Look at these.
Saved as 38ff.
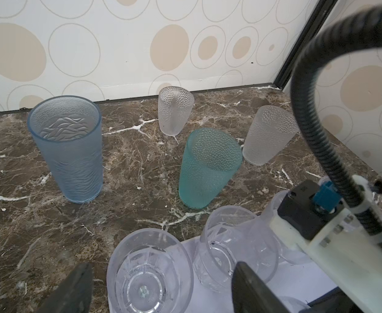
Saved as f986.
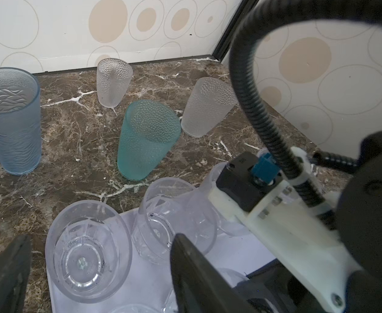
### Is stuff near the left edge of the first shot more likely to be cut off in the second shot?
yes

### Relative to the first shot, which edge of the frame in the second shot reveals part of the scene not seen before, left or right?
right

